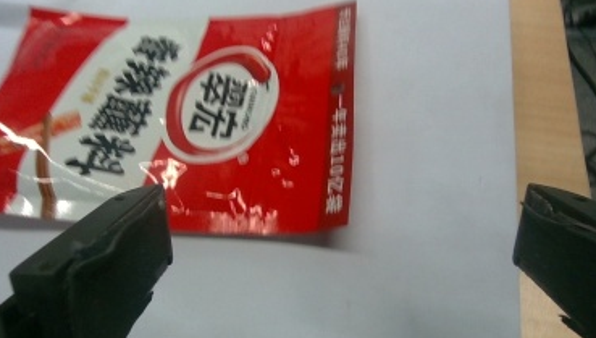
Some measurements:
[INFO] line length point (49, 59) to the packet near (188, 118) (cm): 11
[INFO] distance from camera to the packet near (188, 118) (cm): 20
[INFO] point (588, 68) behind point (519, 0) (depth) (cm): 93
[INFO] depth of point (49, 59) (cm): 23
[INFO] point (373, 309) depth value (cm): 14
